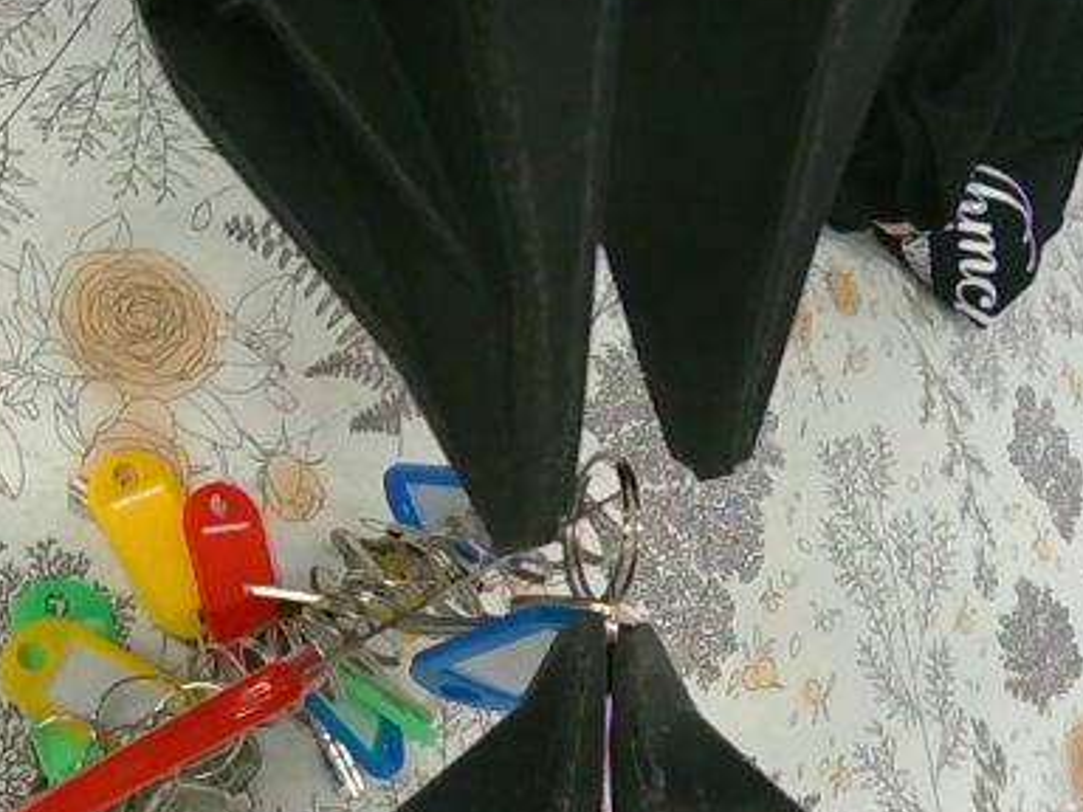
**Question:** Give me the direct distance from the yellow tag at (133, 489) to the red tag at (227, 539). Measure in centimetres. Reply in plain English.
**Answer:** Around 2.5 centimeters.

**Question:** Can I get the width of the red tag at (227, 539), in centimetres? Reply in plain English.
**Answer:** Maybe 1.9 centimeters.

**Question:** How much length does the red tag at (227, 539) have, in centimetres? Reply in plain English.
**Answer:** Probably 3.9 centimeters.

